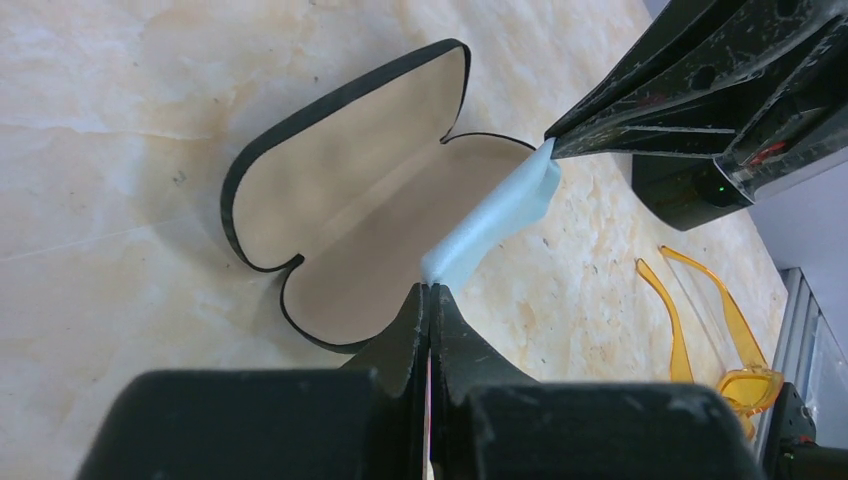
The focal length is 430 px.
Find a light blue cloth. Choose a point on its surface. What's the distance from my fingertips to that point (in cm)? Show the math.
Where the fingertips would meet: at (431, 296), depth ≈ 14.9 cm
Light blue cloth: at (513, 207), depth ≈ 18.9 cm
Forward = object depth − fingertip depth = 18.9 − 14.9 = 4.0 cm
Right of the fingertips ≈ 3.6 cm
Down from the fingertips ≈ -3.3 cm
Distance = √(forward² + right² + down²) = √(4.0² + 3.6² + (-3.3)²) = 6.3 cm
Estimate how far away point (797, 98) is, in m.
0.15
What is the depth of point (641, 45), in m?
0.17
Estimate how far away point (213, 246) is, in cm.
17.7
